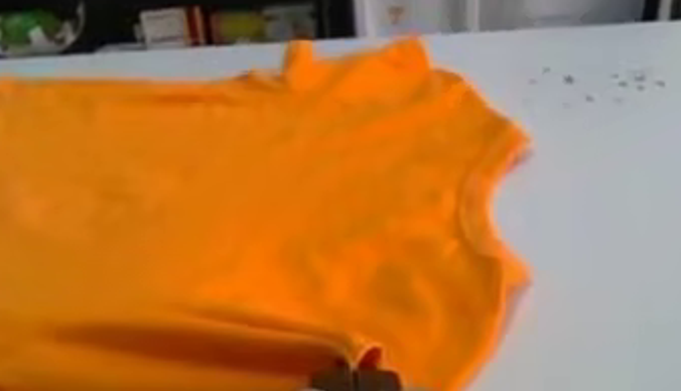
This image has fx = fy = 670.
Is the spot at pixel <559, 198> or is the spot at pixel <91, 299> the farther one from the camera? The spot at pixel <559, 198>.
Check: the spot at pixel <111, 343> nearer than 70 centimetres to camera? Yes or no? Yes.
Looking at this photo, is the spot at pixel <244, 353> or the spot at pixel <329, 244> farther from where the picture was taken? The spot at pixel <329, 244>.
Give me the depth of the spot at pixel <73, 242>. 39.5 centimetres.
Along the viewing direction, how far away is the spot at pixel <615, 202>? 40.5 centimetres.
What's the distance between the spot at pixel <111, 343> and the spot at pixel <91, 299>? 5.1 centimetres.
